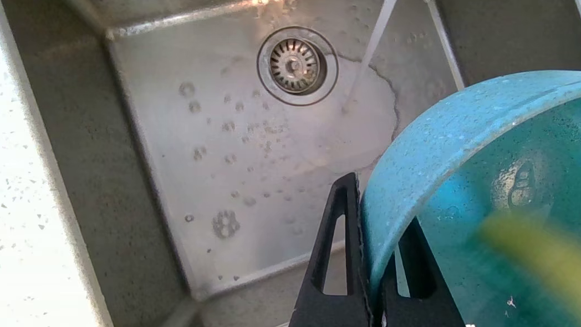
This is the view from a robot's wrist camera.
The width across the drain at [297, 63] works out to 0.122 meters.
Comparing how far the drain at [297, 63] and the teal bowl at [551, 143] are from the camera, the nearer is the teal bowl.
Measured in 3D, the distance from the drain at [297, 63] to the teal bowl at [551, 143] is 0.460 meters.
